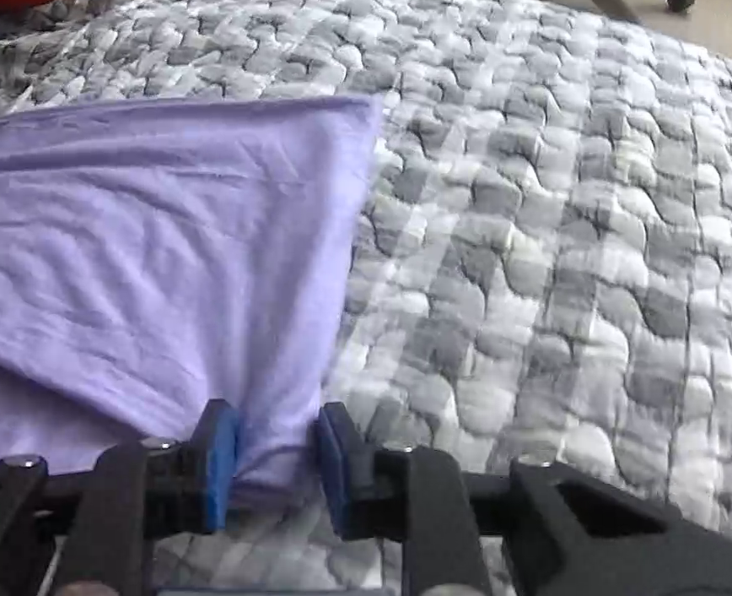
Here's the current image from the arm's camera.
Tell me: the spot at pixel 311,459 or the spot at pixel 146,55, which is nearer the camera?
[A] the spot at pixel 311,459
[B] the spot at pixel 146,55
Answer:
[A]
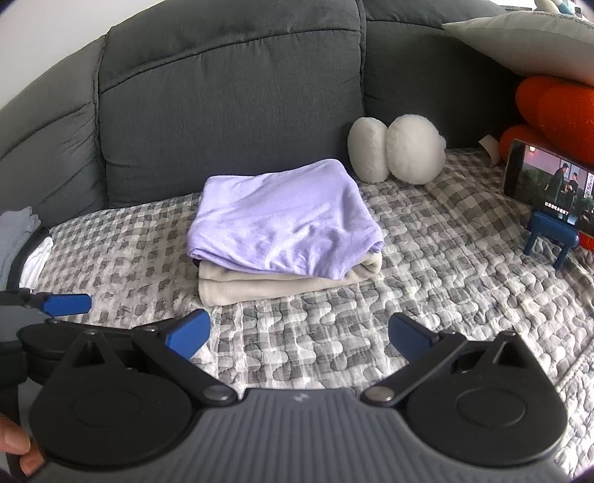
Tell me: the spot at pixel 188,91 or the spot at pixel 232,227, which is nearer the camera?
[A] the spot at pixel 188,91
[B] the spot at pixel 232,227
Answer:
[B]
